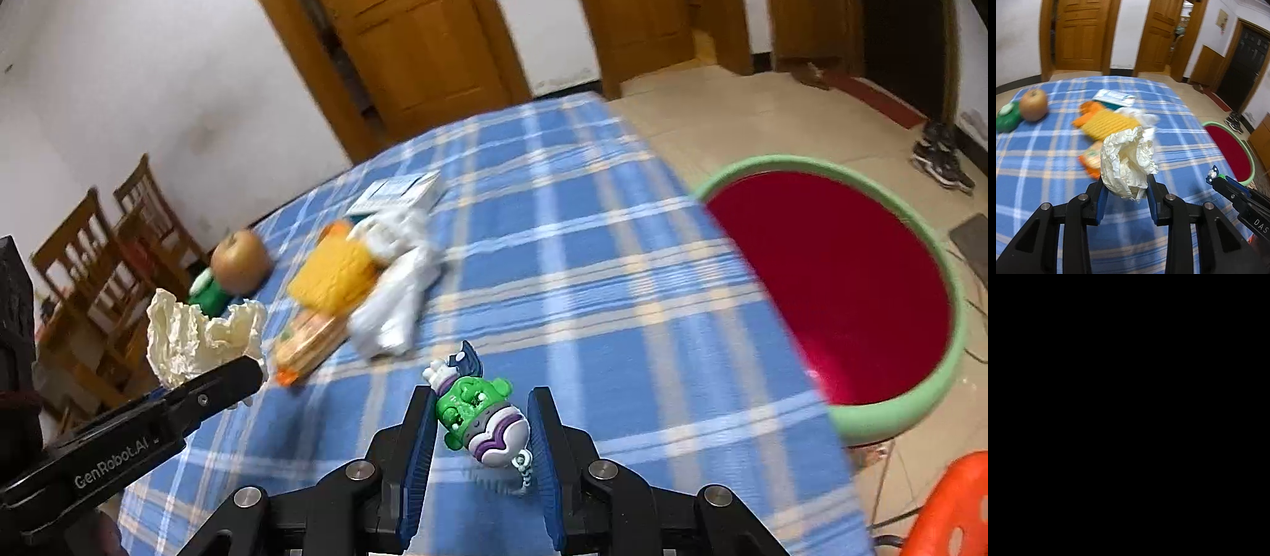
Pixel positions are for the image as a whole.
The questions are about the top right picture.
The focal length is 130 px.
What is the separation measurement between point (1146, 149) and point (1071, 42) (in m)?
2.127

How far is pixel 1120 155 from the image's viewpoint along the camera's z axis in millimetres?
96

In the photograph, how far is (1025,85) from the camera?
50.20 inches

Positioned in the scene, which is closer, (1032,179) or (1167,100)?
(1032,179)

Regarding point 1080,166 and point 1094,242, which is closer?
point 1094,242

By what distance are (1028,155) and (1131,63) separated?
6.150 ft

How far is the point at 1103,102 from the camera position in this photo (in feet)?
0.908

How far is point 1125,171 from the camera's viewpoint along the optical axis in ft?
0.306

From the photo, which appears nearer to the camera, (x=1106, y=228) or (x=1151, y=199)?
(x=1151, y=199)

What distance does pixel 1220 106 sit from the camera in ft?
6.539

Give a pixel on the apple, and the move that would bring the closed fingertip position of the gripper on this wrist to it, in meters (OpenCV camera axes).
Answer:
[1034,107], offset (-0.183, -0.094, 0.060)

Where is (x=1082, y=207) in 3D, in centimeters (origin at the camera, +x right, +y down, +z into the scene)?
(-3.0, 4.2, 6.5)

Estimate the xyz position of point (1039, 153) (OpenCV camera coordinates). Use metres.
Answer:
(-0.156, 0.028, 0.175)

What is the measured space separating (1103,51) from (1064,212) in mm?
1967

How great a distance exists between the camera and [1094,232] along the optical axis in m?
0.122

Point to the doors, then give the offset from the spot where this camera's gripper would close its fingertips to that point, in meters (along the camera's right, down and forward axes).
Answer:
[1080,34], offset (-0.724, -1.528, 1.180)

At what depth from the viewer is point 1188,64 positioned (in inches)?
75.93

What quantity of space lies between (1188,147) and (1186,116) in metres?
0.116

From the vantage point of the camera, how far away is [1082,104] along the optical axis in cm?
25.1
